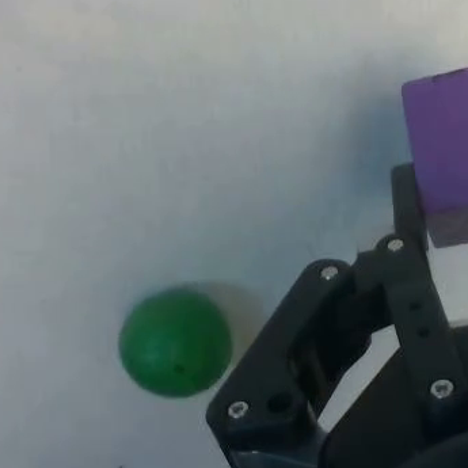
Question: distance camera the purple block seen at (453,109)
I need it in m. Use a full sentence.
Answer: The purple block seen at (453,109) sits 0.223 metres from the camera.

Question: Before the grasp: does the green ball seen at (174,343) fit within a 0.08 metres grip aperture? Reply YES or NO.
Answer: YES.

Question: Checking: how far is the green ball seen at (174,343) from the purple block seen at (453,109) (m)? Use a full sentence.
Answer: The real-world distance between the green ball seen at (174,343) and the purple block seen at (453,109) is approximately 0.145 metres.

